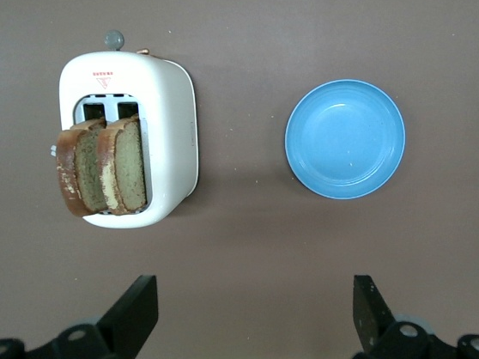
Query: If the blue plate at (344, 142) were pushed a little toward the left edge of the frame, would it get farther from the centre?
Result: no
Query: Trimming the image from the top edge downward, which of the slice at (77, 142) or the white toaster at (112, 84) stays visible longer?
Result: the slice
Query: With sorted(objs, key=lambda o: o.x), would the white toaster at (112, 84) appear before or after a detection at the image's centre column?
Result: before
